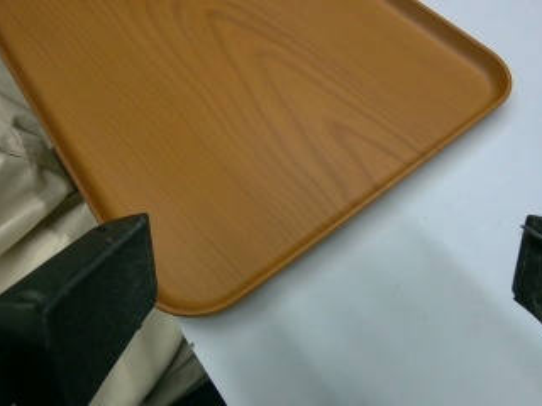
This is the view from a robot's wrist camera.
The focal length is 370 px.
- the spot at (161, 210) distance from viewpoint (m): 0.209
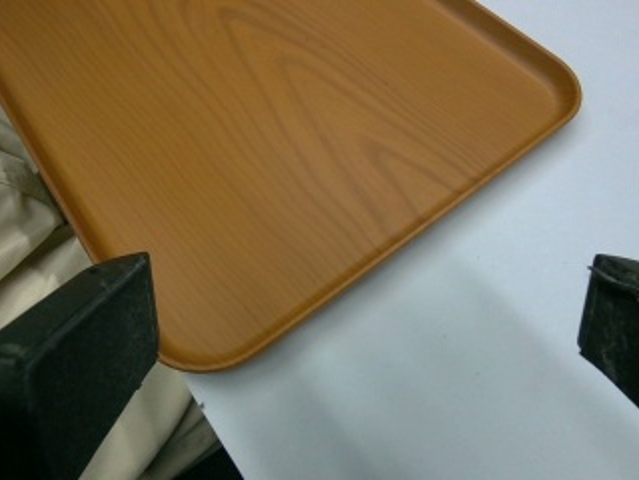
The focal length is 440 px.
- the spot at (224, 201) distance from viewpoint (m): 0.216
